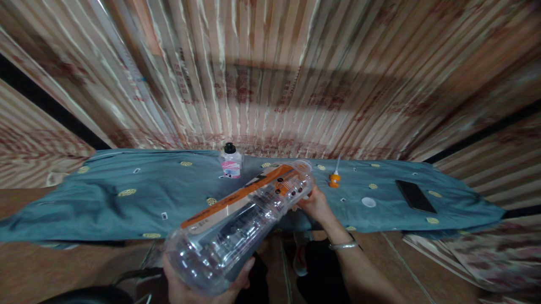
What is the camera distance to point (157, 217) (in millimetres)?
355

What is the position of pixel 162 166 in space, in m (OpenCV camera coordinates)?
(-0.379, 0.055, 0.496)

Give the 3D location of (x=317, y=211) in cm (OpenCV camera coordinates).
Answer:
(11.4, 16.3, 29.7)

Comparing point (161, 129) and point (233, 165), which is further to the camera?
point (161, 129)

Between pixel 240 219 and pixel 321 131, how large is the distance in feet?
3.504

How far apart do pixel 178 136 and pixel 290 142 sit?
0.904 metres

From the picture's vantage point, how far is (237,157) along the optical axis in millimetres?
443

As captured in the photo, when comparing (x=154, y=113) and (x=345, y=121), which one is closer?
(x=154, y=113)

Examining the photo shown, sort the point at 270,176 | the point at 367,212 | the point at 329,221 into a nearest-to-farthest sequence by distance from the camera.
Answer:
the point at 270,176, the point at 329,221, the point at 367,212

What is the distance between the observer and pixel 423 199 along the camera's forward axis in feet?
1.735

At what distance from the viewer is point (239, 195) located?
0.555 ft

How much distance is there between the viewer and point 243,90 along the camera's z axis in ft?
2.622

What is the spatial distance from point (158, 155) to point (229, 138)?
2.077 feet

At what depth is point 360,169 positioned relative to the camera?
0.619 m

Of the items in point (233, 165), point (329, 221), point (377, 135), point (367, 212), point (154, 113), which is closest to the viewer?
point (329, 221)

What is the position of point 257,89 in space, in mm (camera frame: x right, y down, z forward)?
(-50, -513, 790)

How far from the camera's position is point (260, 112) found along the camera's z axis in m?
0.937

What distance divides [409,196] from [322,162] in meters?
0.358

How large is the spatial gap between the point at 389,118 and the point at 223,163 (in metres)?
1.246

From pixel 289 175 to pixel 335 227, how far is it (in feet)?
0.712

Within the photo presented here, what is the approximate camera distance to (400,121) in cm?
99.5

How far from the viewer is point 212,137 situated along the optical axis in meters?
1.104

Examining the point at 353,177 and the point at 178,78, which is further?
the point at 178,78
